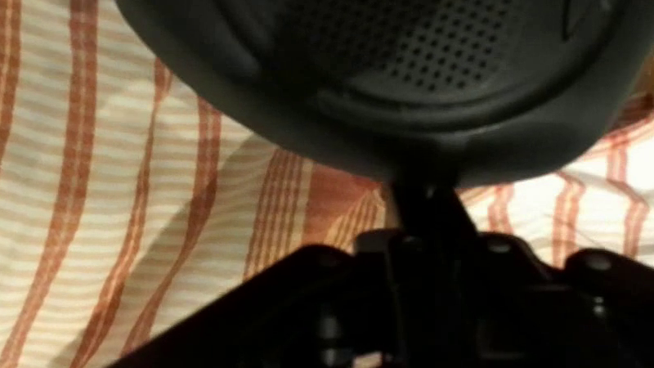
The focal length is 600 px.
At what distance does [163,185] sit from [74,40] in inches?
2.47

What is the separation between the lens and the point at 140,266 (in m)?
0.239

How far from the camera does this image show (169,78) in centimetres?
21.7

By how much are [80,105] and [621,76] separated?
0.164 meters

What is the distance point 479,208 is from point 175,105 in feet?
0.416

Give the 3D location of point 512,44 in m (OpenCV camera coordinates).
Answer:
(0.037, -0.028, 0.122)

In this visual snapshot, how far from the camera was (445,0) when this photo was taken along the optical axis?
11.9cm

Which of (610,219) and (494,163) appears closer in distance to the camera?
(494,163)

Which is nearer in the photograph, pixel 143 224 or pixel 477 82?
pixel 477 82

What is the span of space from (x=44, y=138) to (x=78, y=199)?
2.5cm

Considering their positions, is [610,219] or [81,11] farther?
[610,219]

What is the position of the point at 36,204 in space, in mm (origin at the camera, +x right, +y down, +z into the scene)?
(-103, 7, 209)

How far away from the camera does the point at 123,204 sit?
223 millimetres

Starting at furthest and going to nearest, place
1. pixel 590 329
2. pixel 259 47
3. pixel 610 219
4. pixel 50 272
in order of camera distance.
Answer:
pixel 610 219 > pixel 50 272 > pixel 259 47 > pixel 590 329

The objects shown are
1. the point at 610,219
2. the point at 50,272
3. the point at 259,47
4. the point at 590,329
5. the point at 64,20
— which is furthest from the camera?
the point at 610,219

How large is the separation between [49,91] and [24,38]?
0.061ft

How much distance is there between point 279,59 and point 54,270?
0.149 meters

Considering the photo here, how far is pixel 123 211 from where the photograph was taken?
0.735 ft

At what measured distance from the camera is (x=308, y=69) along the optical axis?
121mm

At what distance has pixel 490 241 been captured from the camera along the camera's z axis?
0.131m

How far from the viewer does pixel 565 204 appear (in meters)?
0.249

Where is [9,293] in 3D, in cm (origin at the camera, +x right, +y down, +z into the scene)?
(-11.7, 4.0, 21.9)

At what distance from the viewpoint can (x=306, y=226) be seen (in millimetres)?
217
